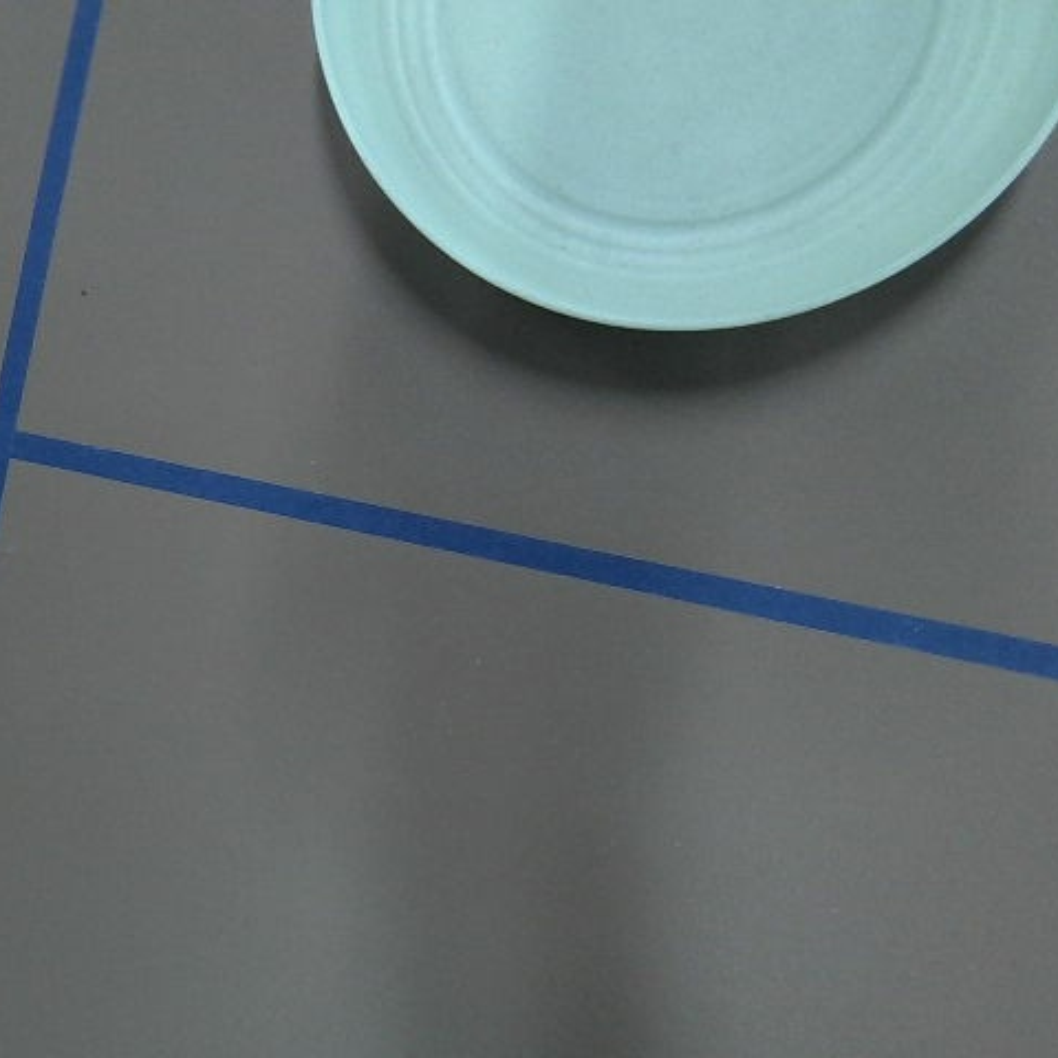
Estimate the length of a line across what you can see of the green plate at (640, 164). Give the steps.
Real span ≈ 18.5 cm
Edge pixels: (366, 164), (1026, 164)
Span in the image = 1026 − 366 = 660 px
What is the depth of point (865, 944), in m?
0.32
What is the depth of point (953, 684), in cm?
31.1
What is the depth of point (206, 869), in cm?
35.3
